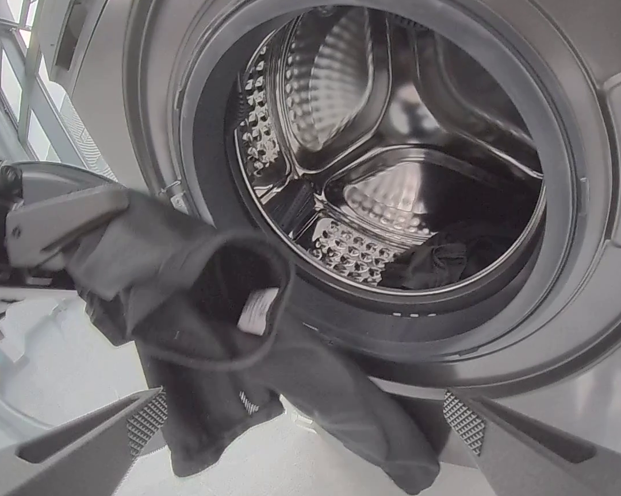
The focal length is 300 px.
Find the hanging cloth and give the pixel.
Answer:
(229,319)

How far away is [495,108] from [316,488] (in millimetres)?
592

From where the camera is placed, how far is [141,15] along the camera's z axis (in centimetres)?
17.5

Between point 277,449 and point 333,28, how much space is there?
2.239ft

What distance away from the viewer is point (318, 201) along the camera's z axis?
0.584 metres

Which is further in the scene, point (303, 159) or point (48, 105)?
point (48, 105)

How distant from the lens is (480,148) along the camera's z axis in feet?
1.249

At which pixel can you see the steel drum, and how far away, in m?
(435, 262), 0.349 m

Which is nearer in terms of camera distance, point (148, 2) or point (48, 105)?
point (148, 2)

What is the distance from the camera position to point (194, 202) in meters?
0.298

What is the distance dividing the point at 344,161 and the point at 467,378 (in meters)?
0.385

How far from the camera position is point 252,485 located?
0.392 m

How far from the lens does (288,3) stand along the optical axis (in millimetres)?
131

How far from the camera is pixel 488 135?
0.368 meters

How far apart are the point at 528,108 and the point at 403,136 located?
0.329 metres

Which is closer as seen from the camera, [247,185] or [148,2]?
[148,2]

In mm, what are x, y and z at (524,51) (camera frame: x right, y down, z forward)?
(94, -84, 98)

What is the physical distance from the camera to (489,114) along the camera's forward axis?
352 mm

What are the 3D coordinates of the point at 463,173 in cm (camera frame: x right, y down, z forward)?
(23.5, -11.3, 42.1)
